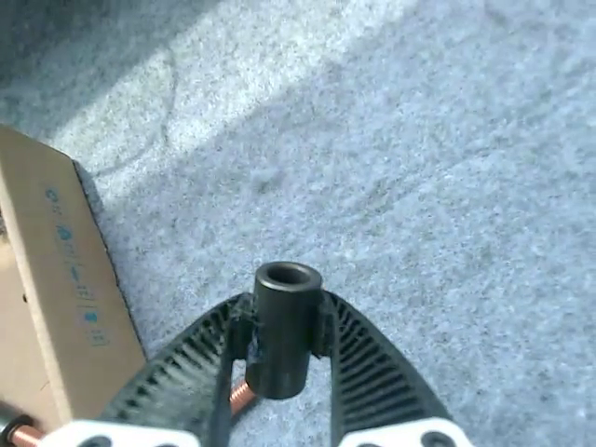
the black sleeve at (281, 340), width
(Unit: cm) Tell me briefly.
The true width of the black sleeve at (281, 340) is 1.7 centimeters.

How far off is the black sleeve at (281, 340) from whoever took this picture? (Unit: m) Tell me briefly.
The distance from the camera to the black sleeve at (281, 340) is 0.107 meters.

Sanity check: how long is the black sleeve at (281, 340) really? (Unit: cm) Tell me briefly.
At its longest, the black sleeve at (281, 340) measures roughly 3.7 centimeters.

